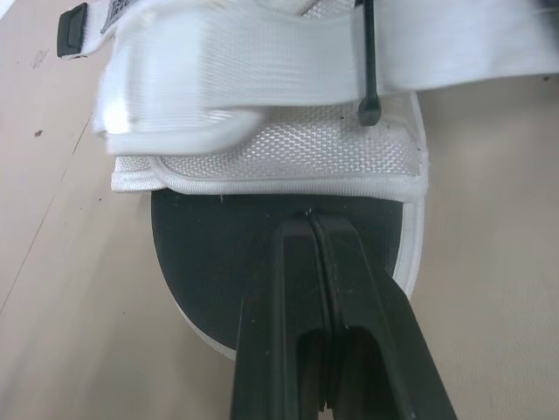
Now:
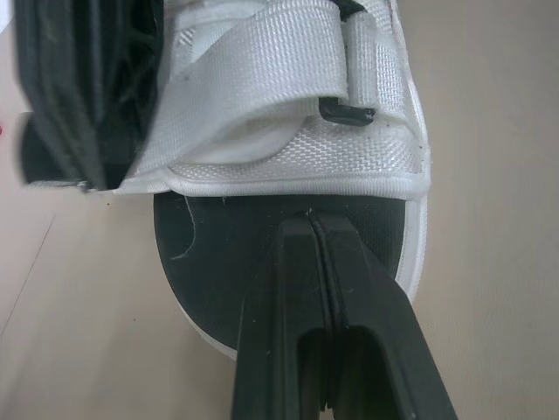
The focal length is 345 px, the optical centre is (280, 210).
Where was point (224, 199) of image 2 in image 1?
[222, 198]
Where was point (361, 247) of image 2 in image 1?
on the gripper
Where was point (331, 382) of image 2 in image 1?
on the gripper
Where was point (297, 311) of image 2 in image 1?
on the gripper
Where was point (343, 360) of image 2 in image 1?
on the gripper
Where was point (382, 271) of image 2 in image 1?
on the gripper
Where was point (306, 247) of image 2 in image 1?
on the gripper
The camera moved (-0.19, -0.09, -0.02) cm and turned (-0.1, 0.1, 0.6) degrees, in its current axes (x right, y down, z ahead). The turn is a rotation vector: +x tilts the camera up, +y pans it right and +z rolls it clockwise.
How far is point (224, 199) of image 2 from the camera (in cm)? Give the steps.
Same point in image 1: (222, 198)
Lens distortion: small
Corrected for the turn = (222, 198) rotated by (0.1, -0.1, -0.6) degrees = (221, 198)
Disparity in x = 221 - 224 = -3 px, too small to triangulate
Depth by eye: about 10.7 cm
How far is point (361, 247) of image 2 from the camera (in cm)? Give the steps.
Same point in image 1: it moves with the camera, so can't triangulate
Depth by eye: about 6.9 cm
